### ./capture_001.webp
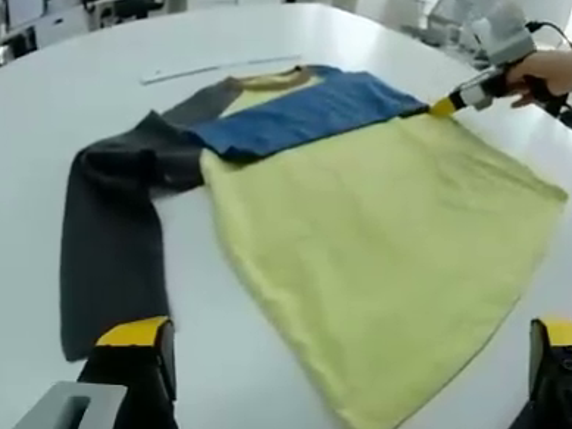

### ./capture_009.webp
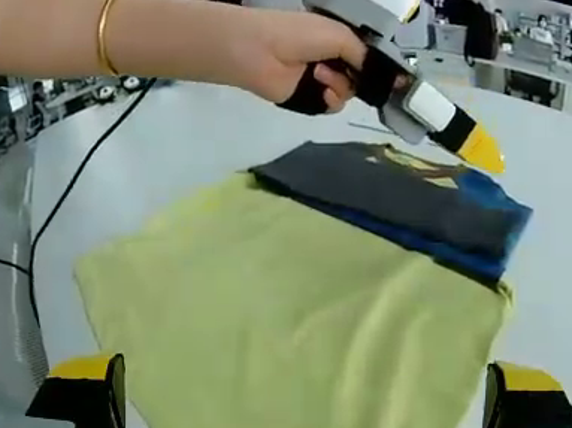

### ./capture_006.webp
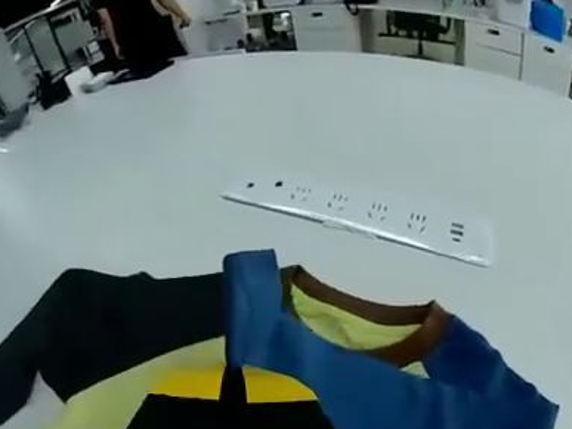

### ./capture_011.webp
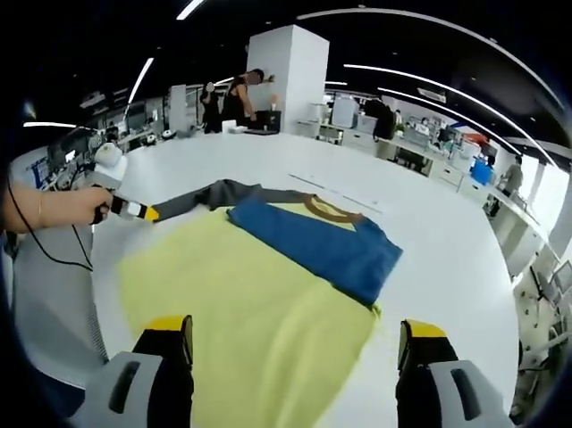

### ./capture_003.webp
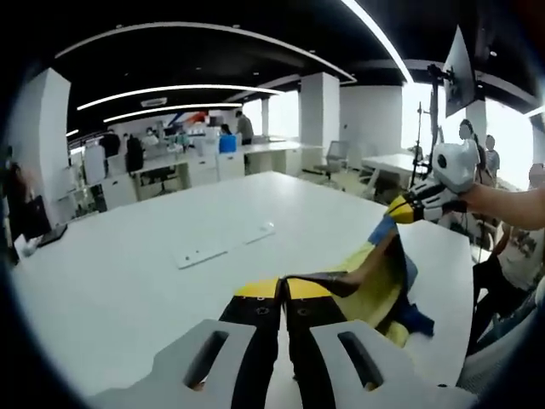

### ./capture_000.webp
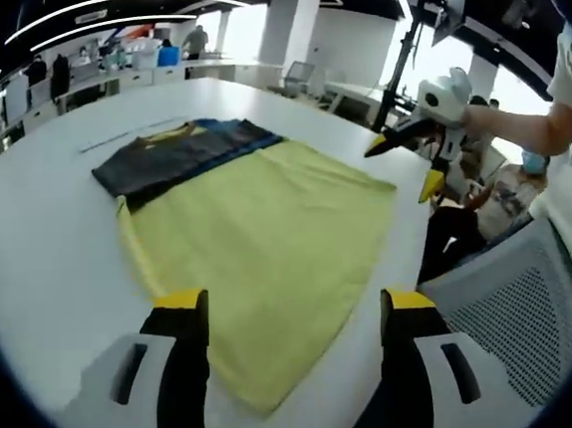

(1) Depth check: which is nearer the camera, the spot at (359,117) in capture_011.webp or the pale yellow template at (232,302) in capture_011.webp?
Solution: pale yellow template at (232,302) in capture_011.webp
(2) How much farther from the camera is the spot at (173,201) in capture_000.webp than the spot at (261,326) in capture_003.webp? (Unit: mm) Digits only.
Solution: 167
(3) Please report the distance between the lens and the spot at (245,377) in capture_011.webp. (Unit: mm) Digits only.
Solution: 144
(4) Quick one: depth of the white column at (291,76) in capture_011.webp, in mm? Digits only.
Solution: 2111
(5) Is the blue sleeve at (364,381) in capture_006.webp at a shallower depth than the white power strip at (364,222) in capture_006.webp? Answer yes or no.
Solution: Yes
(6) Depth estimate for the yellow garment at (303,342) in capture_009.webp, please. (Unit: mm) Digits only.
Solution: 207
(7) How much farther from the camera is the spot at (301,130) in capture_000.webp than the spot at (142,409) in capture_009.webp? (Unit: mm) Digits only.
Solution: 311
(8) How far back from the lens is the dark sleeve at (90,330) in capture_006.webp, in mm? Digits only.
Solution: 232
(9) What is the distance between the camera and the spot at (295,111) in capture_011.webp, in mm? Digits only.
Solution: 2541
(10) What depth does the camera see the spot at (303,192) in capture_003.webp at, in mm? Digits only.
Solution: 829
